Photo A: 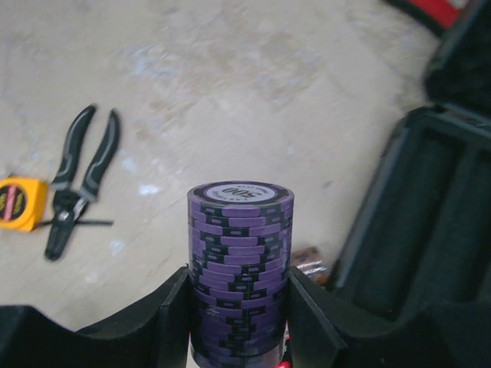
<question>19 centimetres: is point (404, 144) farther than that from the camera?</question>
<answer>Yes</answer>
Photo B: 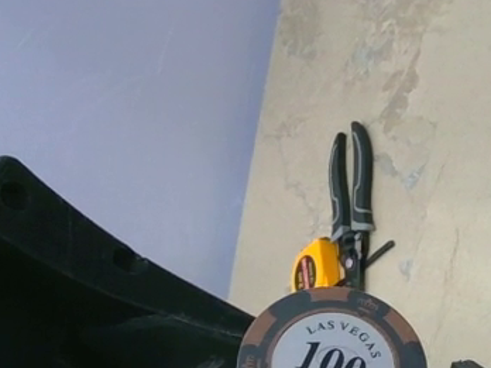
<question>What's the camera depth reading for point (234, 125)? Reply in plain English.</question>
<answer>78.1 centimetres, roughly.</answer>
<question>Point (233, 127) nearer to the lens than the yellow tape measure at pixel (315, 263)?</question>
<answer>No</answer>
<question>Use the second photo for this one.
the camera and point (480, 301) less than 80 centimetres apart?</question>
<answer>Yes</answer>
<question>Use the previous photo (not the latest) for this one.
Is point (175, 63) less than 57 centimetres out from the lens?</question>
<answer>Yes</answer>
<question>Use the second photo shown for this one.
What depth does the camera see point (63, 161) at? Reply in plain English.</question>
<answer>Roughly 71.4 centimetres.</answer>
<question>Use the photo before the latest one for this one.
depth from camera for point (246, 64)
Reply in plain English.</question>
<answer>38.1 centimetres from the camera.</answer>
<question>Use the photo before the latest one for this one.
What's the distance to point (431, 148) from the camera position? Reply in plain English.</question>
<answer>Estimated at 32.1 centimetres.</answer>
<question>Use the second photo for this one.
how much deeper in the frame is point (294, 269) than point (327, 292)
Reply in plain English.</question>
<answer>Looks like 44.7 centimetres.</answer>
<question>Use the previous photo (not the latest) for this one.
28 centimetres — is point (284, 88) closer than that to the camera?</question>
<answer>No</answer>
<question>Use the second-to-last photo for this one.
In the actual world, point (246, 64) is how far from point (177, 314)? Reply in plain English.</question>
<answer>I'd say 34.2 centimetres.</answer>
